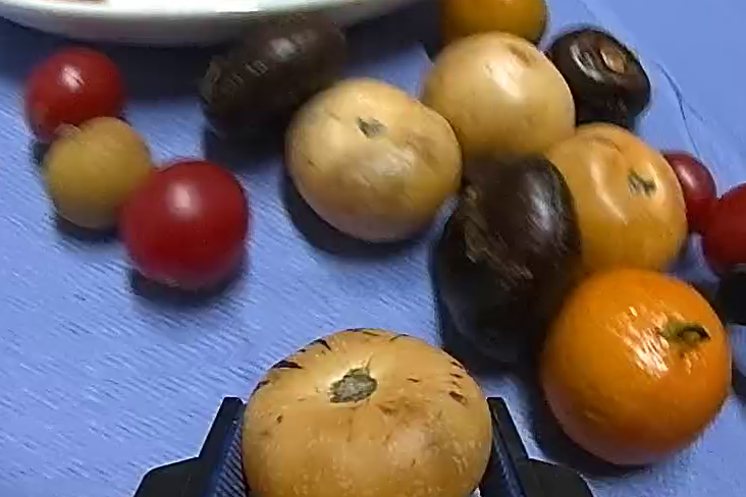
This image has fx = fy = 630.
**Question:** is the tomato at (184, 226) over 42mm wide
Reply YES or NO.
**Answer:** NO

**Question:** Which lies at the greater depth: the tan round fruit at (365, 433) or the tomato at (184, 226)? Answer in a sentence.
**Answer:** The tomato is the more distant one.

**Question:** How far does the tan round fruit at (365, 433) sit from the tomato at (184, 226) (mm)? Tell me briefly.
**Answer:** About 67mm apart.

